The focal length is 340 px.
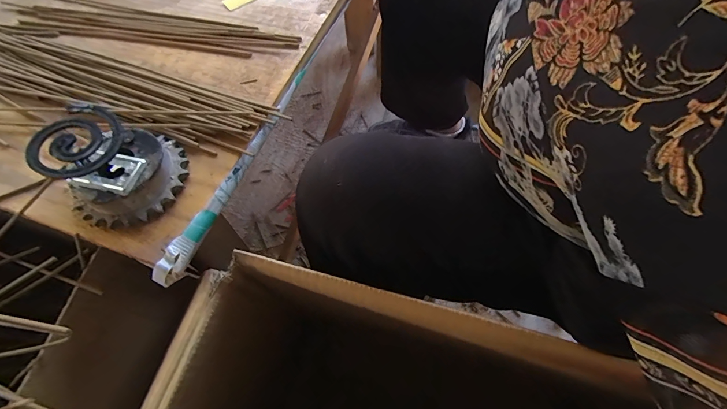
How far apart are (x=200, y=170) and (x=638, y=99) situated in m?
0.295

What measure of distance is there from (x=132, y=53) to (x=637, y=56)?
0.433 meters

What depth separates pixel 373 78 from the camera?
93.4cm

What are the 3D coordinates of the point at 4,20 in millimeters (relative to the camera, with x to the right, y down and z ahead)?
(-416, -214, 391)

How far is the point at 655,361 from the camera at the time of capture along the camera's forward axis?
0.154 m

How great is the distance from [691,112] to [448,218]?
0.177m

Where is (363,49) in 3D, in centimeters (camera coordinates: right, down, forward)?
(0.1, -32.1, 69.8)

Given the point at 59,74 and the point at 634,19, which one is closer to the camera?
the point at 634,19

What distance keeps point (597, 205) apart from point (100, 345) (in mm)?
392

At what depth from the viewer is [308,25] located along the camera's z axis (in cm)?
37.8

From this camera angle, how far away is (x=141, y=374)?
0.338 metres

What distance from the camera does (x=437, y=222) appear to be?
0.937ft

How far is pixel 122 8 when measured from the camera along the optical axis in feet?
1.315

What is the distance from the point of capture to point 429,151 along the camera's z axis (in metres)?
0.296

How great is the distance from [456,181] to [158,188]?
244mm

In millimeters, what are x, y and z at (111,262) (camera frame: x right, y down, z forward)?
(-229, 53, 306)

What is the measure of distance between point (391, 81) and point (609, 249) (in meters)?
0.648

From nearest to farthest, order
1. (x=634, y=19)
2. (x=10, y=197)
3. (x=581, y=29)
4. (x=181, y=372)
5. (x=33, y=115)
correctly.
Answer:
(x=634, y=19), (x=581, y=29), (x=181, y=372), (x=10, y=197), (x=33, y=115)

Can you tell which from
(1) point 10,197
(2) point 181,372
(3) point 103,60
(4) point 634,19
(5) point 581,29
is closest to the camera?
(4) point 634,19

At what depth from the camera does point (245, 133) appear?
1.014ft

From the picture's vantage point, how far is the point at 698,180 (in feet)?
0.378

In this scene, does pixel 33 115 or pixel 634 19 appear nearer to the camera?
pixel 634 19
